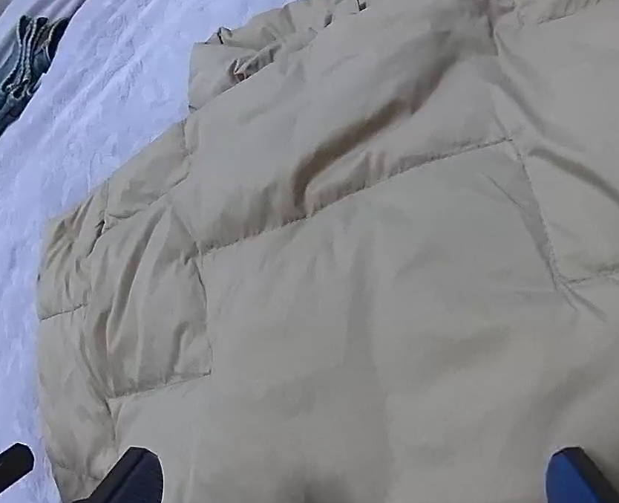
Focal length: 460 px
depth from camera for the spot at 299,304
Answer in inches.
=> That's 6.4 inches.
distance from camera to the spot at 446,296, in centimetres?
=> Roughly 13.5 centimetres.
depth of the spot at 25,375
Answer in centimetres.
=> 41.6 centimetres or so.
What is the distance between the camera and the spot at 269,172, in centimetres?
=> Estimated at 19.0 centimetres.
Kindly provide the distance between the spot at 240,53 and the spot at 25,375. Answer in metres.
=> Around 0.392 metres, point to point.
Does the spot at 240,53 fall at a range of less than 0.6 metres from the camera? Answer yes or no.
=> Yes
